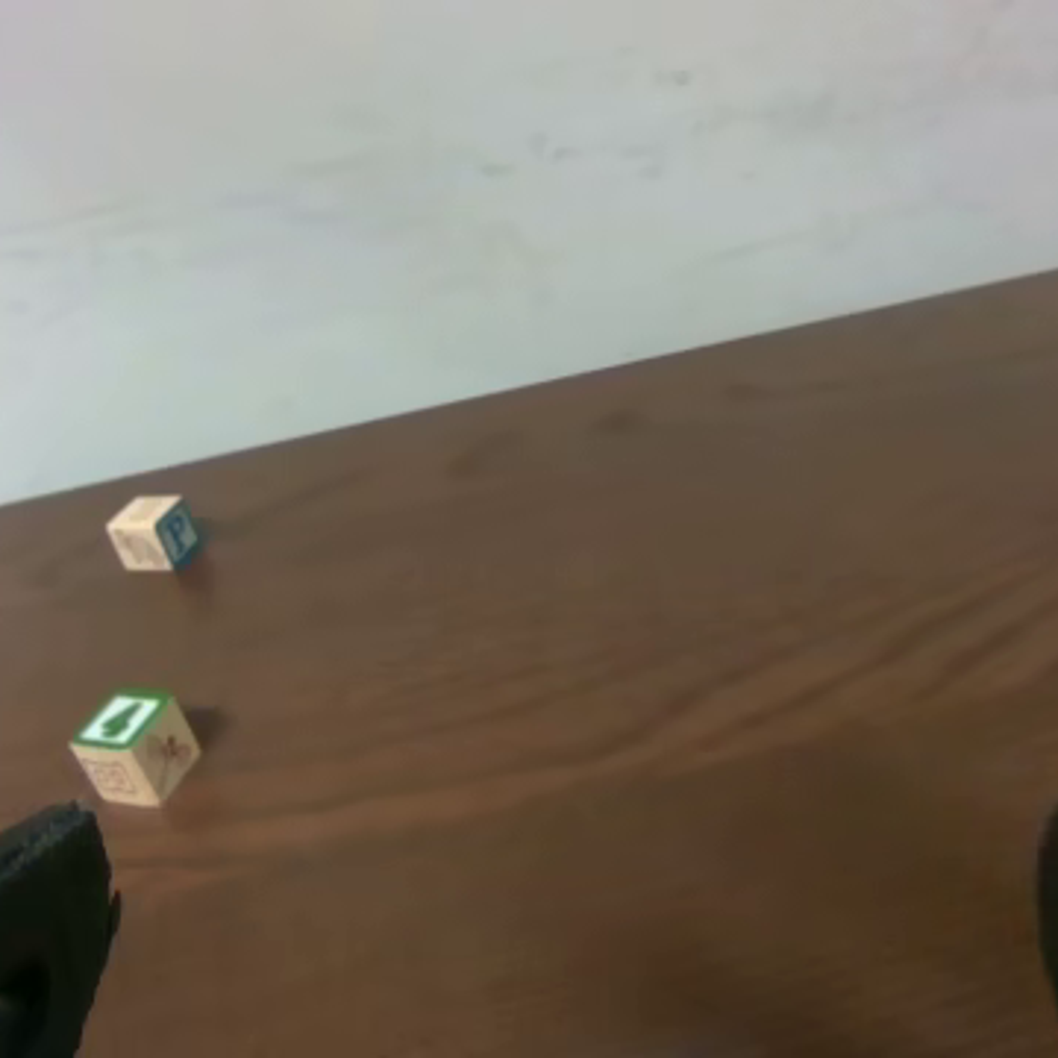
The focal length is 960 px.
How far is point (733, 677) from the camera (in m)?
0.363
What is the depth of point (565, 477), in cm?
51.2
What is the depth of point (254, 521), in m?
0.533
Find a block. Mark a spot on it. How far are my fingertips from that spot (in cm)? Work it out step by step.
Where the fingertips would meet: pixel (556, 875), depth ≈ 9.5 cm
Block: pixel (133, 747), depth ≈ 34.5 cm
Ahead = object depth − fingertip depth = 34.5 − 9.5 = 25.0 cm
Right of the fingertips ≈ -15.4 cm
Down from the fingertips ≈ 4.6 cm
Straight-line distance = √(ahead² + right² + down²) = √(25.0² + (-15.4)² + 4.6²) = 29.7 cm
